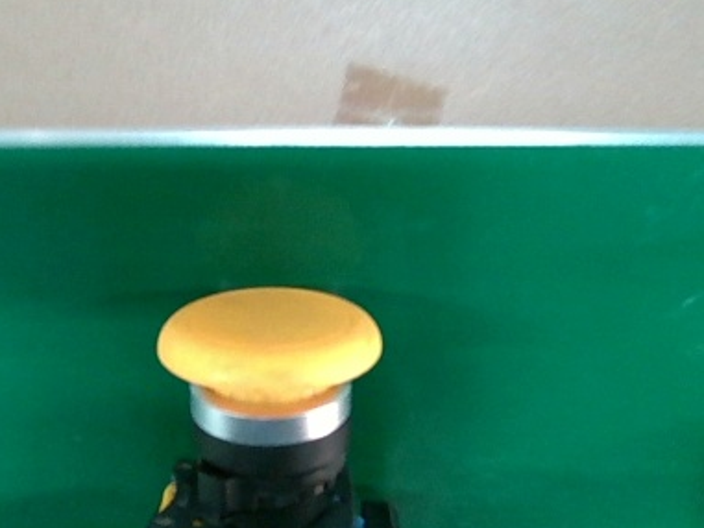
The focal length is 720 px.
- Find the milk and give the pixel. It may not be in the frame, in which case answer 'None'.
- None
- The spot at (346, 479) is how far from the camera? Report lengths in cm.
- 13.5 centimetres.
